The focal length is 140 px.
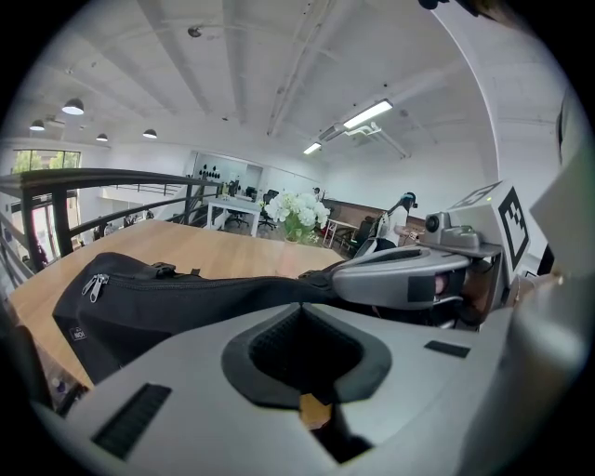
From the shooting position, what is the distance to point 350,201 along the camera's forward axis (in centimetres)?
403.7

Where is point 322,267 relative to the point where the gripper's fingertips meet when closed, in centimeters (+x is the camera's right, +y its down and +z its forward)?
(10.5, 9.1, 53.4)

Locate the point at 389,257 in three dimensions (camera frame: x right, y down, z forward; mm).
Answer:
(90, 21, 124)

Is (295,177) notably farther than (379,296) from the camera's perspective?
Yes

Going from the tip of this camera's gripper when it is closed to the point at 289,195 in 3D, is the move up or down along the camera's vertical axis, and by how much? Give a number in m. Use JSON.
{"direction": "up", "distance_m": 0.163}

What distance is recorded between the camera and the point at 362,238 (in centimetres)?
330.3

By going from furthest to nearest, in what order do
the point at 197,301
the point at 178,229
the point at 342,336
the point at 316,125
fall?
1. the point at 316,125
2. the point at 178,229
3. the point at 197,301
4. the point at 342,336

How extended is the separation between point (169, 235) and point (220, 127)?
19.109 ft

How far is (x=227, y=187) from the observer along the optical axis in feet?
9.761

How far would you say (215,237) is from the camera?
633mm

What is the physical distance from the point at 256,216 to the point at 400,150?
3223 mm

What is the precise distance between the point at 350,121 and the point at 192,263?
3.223 meters

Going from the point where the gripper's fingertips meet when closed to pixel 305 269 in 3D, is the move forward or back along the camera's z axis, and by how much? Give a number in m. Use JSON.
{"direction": "forward", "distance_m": 0.472}

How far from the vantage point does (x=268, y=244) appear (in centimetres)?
74.8

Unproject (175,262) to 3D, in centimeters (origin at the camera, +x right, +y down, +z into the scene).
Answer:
(-38.8, 8.3, 35.7)

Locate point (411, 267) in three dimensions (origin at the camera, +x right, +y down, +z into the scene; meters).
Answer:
(0.075, 0.020, 0.077)

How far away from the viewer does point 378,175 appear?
10.345 ft

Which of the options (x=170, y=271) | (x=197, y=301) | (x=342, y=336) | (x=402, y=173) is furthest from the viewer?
(x=402, y=173)

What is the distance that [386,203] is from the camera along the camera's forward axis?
9.579 feet

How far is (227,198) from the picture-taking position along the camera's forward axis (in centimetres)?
247.6

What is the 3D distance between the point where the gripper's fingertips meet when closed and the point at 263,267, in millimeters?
419

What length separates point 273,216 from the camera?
362mm

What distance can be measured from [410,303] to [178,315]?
20.0 cm

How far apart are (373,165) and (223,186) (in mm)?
3806

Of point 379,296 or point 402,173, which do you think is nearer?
point 379,296

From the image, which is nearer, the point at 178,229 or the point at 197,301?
the point at 197,301

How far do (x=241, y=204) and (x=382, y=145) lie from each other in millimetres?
3411
